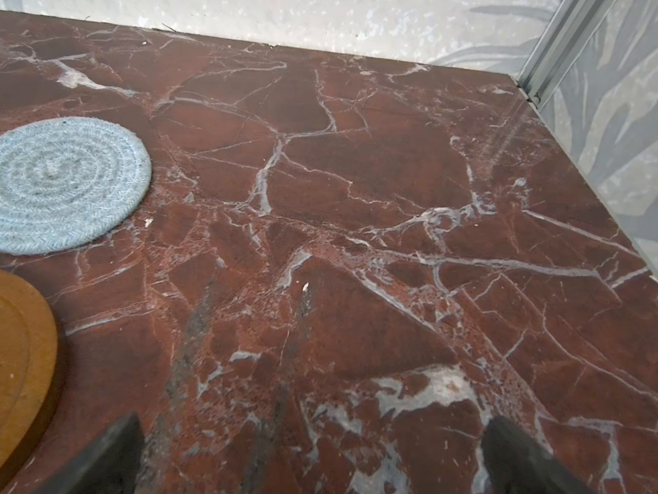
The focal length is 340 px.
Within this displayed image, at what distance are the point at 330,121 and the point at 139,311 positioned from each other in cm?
20.4

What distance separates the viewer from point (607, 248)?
0.859 ft

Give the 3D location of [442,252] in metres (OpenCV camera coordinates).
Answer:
(0.073, 0.003, 0.231)

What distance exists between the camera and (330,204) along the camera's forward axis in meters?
0.237

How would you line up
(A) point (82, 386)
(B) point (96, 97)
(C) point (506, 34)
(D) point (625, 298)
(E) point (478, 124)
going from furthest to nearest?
(C) point (506, 34)
(E) point (478, 124)
(B) point (96, 97)
(D) point (625, 298)
(A) point (82, 386)

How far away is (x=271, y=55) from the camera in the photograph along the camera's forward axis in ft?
1.116

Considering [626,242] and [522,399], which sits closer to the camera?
[522,399]

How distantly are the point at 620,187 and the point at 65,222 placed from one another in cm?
47.2

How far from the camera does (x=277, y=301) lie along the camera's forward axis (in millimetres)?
188

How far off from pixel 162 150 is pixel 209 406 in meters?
0.171

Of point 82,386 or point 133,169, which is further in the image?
point 133,169

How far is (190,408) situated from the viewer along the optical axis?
0.150 m

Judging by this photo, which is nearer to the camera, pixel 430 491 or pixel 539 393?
pixel 430 491

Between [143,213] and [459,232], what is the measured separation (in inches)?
8.19

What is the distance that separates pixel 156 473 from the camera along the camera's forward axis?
13.5 cm

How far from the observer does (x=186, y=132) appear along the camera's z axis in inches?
9.97

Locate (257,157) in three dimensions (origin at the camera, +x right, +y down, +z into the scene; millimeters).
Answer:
(-54, -62, 251)

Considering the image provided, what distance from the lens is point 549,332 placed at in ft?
0.691

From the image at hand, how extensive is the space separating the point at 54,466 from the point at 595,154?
50.0 centimetres

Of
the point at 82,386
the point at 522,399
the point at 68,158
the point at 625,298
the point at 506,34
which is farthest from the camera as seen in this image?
the point at 506,34

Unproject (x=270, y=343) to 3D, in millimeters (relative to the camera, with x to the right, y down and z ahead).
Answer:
(-30, 45, 174)

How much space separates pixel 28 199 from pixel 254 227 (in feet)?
0.428

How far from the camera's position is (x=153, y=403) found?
148 millimetres
